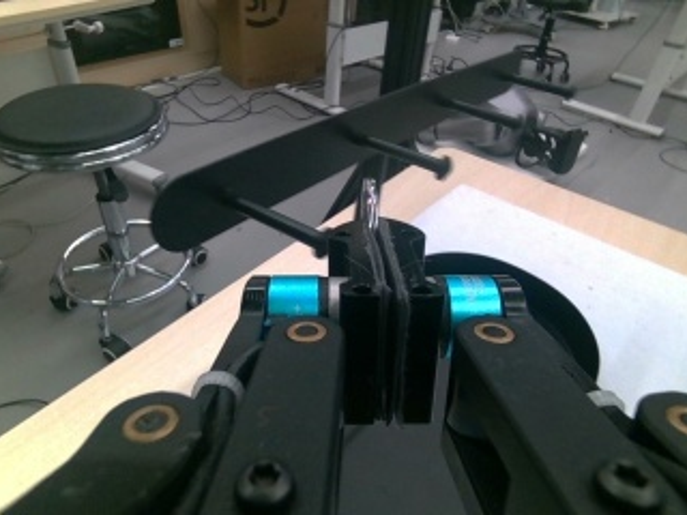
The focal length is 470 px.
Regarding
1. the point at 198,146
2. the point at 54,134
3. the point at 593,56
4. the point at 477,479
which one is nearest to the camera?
the point at 477,479

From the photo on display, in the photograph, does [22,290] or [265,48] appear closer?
[22,290]

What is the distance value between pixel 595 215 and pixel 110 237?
0.992 m

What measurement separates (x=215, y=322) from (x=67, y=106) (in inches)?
30.50

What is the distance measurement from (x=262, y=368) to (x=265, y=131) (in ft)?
6.851

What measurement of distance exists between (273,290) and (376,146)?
0.111 meters

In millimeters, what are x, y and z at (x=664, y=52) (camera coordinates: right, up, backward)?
(1496, 957, -2198)

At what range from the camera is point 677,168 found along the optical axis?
6.965 ft

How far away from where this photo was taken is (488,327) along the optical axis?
0.077m

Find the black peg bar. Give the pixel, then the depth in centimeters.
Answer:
(305, 162), 17.3 centimeters

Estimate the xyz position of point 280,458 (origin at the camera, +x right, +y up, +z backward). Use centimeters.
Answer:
(-0.7, -2.2, -5.0)

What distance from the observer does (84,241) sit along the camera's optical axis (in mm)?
1216

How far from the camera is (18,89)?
1.354m

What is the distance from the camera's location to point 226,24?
2.320 meters

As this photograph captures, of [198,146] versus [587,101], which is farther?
[587,101]

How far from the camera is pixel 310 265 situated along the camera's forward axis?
426mm

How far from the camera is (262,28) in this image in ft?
7.423

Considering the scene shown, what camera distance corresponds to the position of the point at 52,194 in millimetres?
1555
